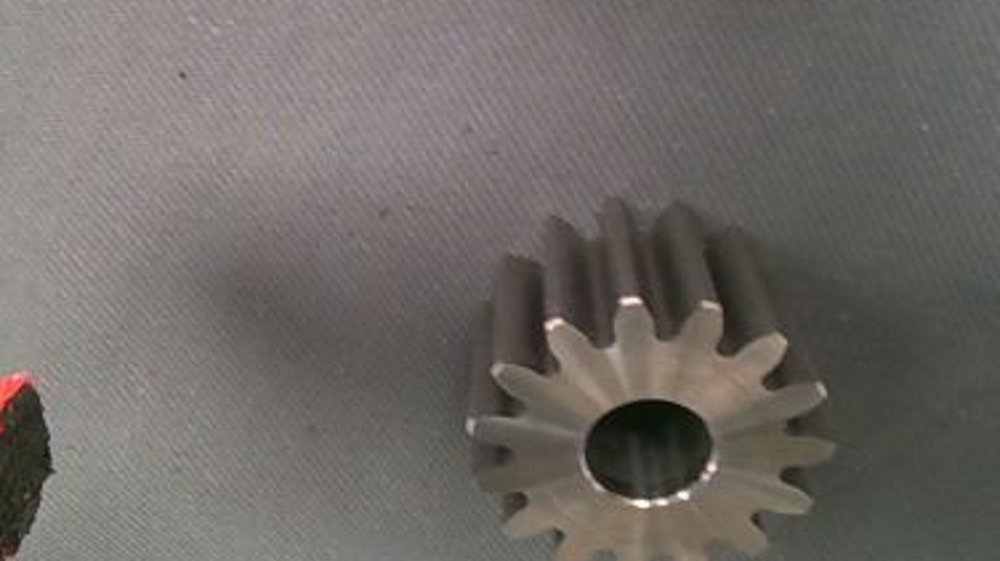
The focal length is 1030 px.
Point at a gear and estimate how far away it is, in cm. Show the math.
Location: (639, 442)
Opposite edges: (545, 234), (709, 544)
Size in pixels = sqrt((709 - 545)^2 + (544 - 234)^2) = 351 px
Physical size: about 4.2 cm
Distance = focal length * physical size / size in pixels = 1030 * 4.2 / 351 = 12.3 cm
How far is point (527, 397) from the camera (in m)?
0.116
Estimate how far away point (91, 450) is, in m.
0.153
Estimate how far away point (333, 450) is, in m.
0.151
